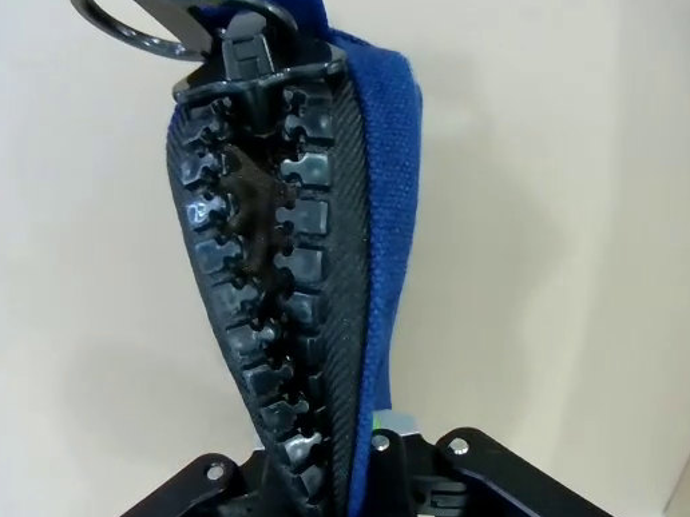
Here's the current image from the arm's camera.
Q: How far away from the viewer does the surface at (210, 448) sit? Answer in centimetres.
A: 24.4 cm
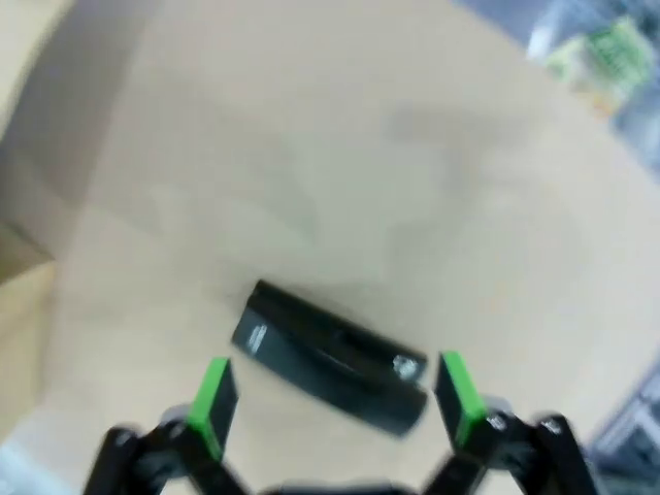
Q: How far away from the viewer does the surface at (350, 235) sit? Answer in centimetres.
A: 21.4 cm
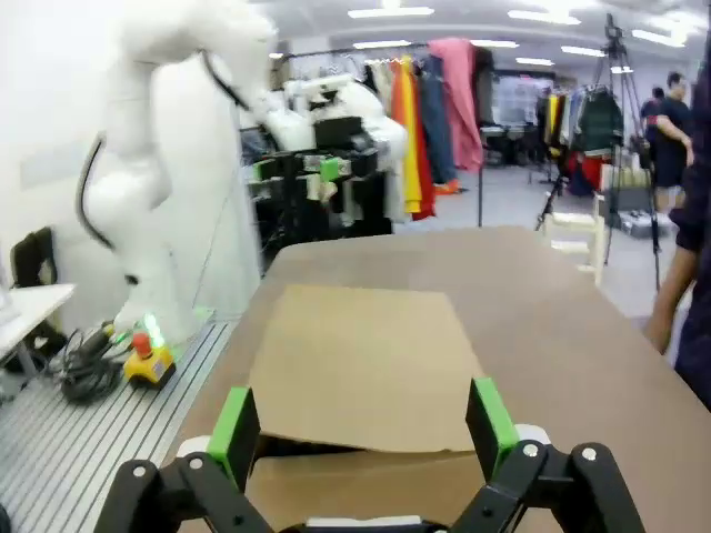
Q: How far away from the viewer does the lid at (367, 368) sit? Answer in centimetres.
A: 33.3 cm
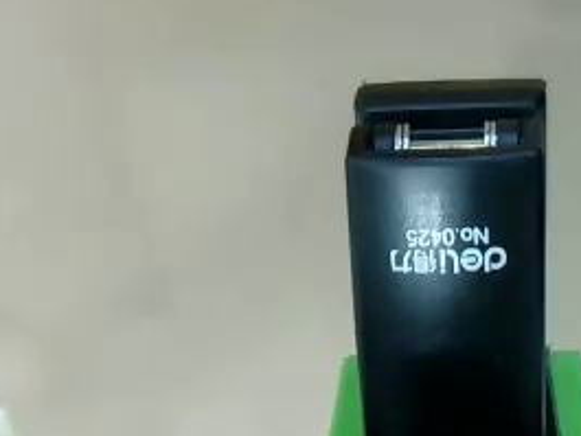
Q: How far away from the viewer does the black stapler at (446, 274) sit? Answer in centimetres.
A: 11.5 cm
